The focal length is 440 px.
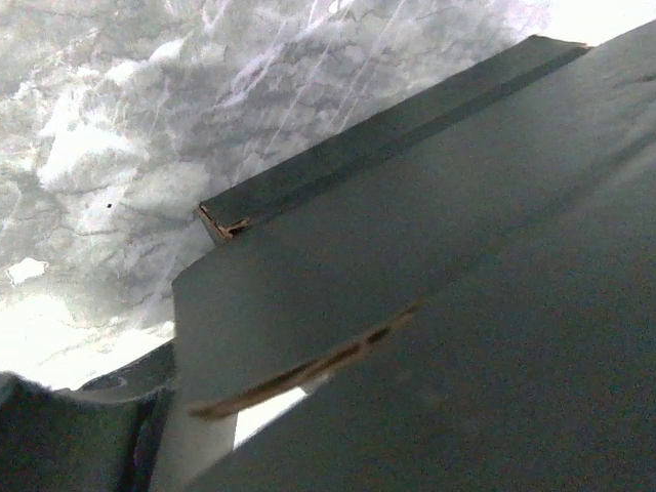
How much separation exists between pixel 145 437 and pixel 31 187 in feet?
0.26

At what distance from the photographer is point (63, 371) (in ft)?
0.43

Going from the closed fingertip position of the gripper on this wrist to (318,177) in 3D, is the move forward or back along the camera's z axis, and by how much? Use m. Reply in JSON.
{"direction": "back", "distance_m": 0.020}

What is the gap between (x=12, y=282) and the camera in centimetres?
10.9

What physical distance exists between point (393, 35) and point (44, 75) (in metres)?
0.09

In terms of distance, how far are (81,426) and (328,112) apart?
4.43 inches

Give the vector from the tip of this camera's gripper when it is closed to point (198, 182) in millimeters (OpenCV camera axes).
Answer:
(-23, -36, -25)

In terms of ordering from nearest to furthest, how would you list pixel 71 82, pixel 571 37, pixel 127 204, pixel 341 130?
pixel 71 82 < pixel 127 204 < pixel 341 130 < pixel 571 37

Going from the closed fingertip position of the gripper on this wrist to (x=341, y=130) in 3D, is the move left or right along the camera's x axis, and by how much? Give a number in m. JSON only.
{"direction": "right", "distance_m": 0.018}

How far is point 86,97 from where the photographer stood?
0.10m

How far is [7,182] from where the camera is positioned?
0.318 feet

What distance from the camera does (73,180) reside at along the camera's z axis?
0.10 metres

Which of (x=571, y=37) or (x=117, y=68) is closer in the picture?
(x=117, y=68)

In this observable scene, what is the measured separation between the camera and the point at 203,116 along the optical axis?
114 mm

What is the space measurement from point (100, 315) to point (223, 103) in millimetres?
73

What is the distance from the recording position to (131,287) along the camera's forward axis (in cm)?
12.9

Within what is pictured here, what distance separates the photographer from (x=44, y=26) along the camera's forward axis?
8.6 centimetres

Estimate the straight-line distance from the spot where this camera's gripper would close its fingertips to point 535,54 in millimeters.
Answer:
118

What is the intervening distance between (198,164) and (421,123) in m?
0.07

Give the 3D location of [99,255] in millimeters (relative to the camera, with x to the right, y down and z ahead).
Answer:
(-63, 3, 119)

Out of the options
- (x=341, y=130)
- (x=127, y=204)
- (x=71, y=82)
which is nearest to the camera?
(x=71, y=82)

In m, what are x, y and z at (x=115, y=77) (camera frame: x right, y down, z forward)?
(-0.048, -0.038, 0.098)

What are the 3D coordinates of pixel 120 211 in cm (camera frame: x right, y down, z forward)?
(-5.6, -0.9, 11.5)

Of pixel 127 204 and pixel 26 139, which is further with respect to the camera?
pixel 127 204

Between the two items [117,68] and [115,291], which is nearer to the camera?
[117,68]

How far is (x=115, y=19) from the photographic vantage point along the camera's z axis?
3.63 inches
